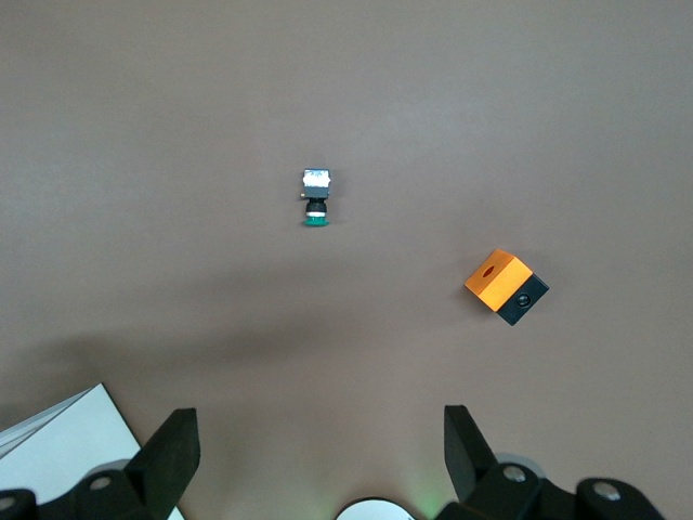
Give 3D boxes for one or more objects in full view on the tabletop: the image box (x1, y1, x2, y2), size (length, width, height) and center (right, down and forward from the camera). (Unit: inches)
1. orange and black block: [465, 249, 549, 325], [2.8, 2.8, 3.0], [8.5, 1.3, 23.0] in

